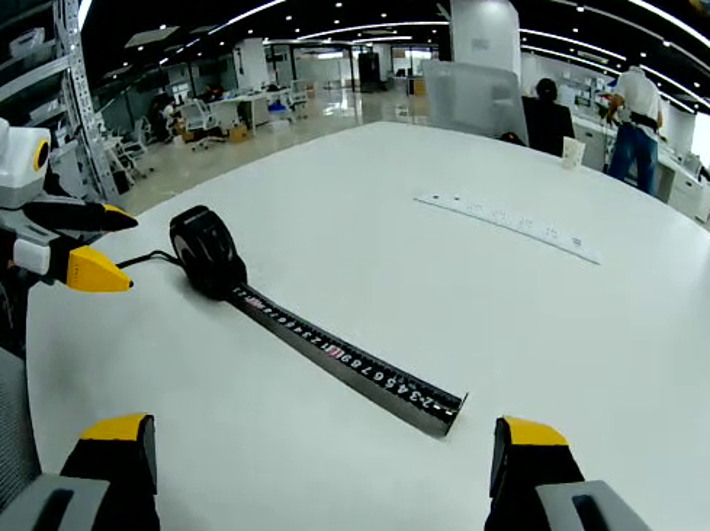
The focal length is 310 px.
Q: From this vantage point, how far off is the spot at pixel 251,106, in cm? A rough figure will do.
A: 417cm
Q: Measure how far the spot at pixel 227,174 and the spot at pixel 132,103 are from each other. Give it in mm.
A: 6003mm
